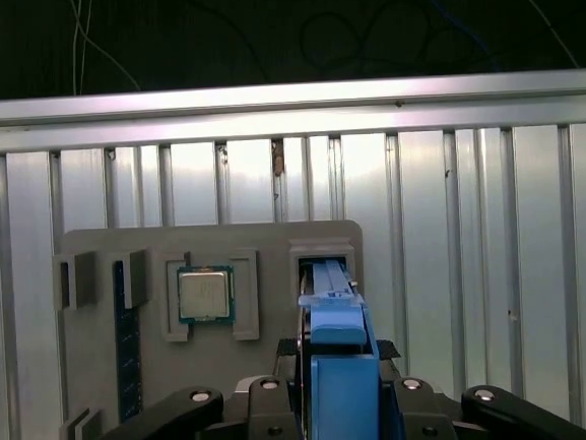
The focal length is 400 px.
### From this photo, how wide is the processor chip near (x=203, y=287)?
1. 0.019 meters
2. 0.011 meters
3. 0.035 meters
3

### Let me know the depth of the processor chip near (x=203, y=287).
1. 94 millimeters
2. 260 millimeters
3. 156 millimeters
2

